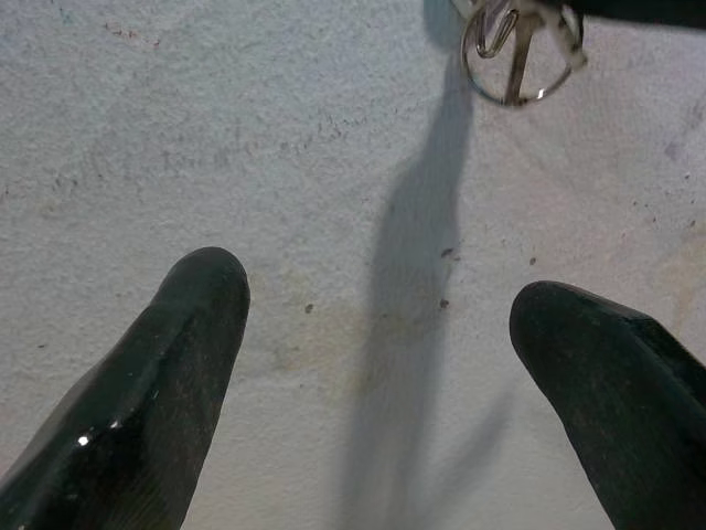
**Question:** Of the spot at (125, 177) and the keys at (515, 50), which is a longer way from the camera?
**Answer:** It's the keys at (515, 50).

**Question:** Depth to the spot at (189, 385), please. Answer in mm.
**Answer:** 69mm, roughly.

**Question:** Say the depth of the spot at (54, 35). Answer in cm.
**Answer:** 12.2cm.

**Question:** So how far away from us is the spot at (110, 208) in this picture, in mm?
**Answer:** Roughly 143mm.

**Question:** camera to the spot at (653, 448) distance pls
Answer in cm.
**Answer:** Somewhere near 6.4cm.

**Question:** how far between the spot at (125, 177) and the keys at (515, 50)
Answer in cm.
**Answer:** approx 14.6cm

